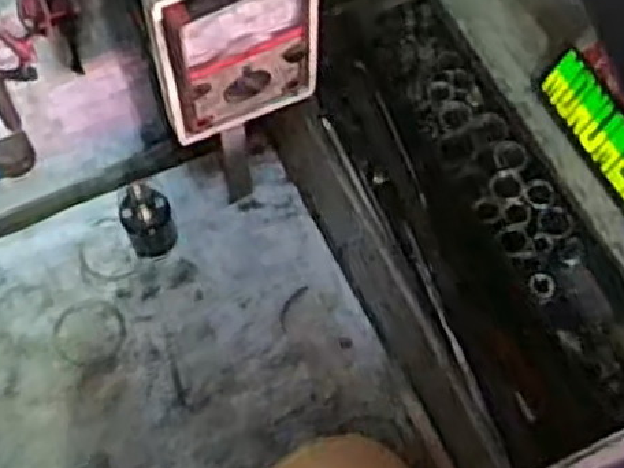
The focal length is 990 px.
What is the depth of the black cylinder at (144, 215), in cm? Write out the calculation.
Edge pixels: (146, 182), (146, 258)
Physical size ~ 7.6 cm
Apparent size = 258 - 182 = 76 px
Distance from the camera = focal length * physical size / apparent size = 990 * 7.6 / 76 = 99.0 cm
